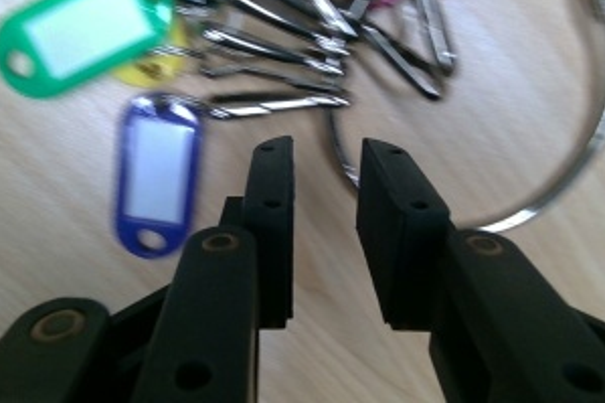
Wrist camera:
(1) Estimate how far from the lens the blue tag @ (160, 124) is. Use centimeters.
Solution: It's about 11.5 cm away.
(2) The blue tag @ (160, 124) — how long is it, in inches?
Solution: About 1.8 in, I think.
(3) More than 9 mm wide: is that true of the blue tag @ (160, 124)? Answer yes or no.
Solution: Yes.
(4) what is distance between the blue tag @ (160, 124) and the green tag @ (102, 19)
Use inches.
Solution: Approximately 1.1 in.
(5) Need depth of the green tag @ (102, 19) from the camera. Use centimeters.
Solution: About 10.3 cm from the camera.
